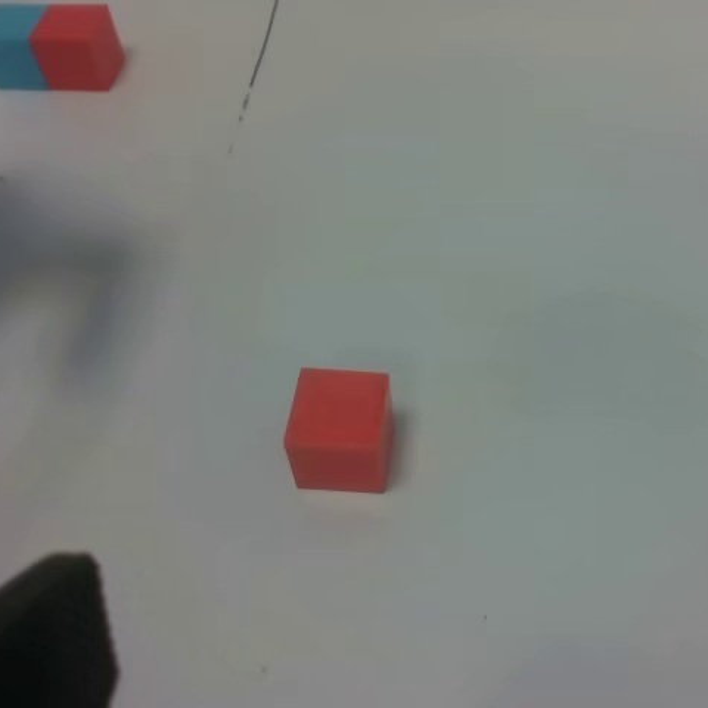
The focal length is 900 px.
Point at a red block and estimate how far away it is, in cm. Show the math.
Position in the image: (339, 429)
Edge pixels: (335, 489), (343, 370)
Apparent span = √((343 - 335)² + (489 - 370)²) = 119 px
Physical span ≈ 4.7 cm
Distance from the camera = focal length × physical span / apparent span = 900 × 4.7 / 119 = 35.5 cm
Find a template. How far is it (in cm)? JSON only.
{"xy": [50, 46], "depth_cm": 50.9}
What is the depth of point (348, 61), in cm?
55.9
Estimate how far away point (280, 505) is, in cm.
35.8
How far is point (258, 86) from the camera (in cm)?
54.1
